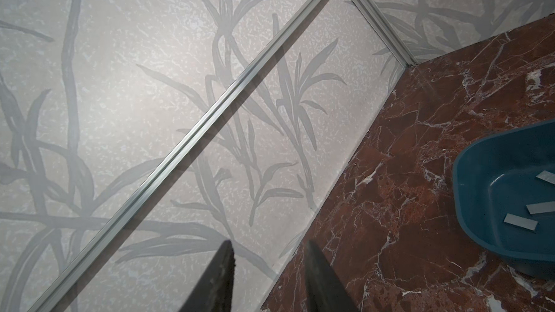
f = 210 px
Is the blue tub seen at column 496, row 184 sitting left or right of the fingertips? right
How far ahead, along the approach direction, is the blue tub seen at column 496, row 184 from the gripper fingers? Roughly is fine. roughly 0.18 m
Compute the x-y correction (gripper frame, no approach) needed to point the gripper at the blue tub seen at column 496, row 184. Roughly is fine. right: 0.34 m and down: 0.12 m
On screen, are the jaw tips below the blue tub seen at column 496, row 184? yes
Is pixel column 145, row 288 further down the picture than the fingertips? yes
